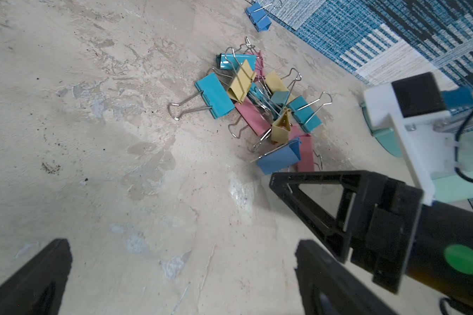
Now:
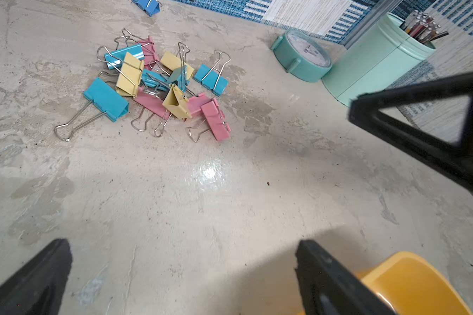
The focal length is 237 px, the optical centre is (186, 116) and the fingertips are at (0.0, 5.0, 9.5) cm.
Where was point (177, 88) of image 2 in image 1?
[289, 113]
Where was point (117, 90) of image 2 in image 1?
[229, 91]
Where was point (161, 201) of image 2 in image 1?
[242, 211]
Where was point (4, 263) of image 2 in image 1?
[114, 206]
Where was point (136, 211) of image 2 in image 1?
[221, 211]
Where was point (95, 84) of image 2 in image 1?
[209, 78]
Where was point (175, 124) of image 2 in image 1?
[264, 144]
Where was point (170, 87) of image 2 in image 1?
[282, 109]
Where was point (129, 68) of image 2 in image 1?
[243, 75]
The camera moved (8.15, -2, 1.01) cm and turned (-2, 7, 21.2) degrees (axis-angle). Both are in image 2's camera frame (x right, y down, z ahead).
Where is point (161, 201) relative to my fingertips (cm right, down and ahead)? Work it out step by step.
Match in image 1: (242, 211)
Lens distortion: small
With the camera's turn undone = (242, 211) rotated by (2, -7, -21.2) degrees = (240, 179)
Shift in x = 240 - 161 = 79 px
Pixels from centre = 240 - 186 = 54 px
Depth = (focal length * move right - pixels from centre * move ahead) / shift = (237 * 8.15 - 54 * 1.01) / 79 = (1931.55 - 54.54) / 79 = 1877.01 / 79 = 23.8 cm
Right of the camera: about -2.5 cm
Down from the camera: about 8.0 cm
From the fingertips = (right, down, depth) - fingertips = (-2.5, 8.0, 23.8) - (0.0, 5.0, 9.5) = (-2.5, 3.0, 14.3) cm
If I closed now, would that point be between the fingertips? no
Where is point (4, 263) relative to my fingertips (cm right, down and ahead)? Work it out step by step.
Match in image 1: (114, 206)
Lens distortion: small
With the camera's turn undone = (114, 206) rotated by (2, -7, -21.2) degrees = (121, 225)
Shift in x = 121 - 4 = 117 px
Pixels from centre = 121 - 186 = -65 px
Depth = (focal length * move right - pixels from centre * move ahead) / shift = (237 * 8.15 - (-65) * 1.01) / 117 = (1931.55 - (-65.65)) / 117 = 1997.2 / 117 = 17.1 cm
Right of the camera: about -13.1 cm
Down from the camera: about 9.9 cm
From the fingertips = (right, down, depth) - fingertips = (-13.1, 9.9, 17.1) - (0.0, 5.0, 9.5) = (-13.1, 4.9, 7.6) cm
If I closed now, would that point be between the fingertips? no
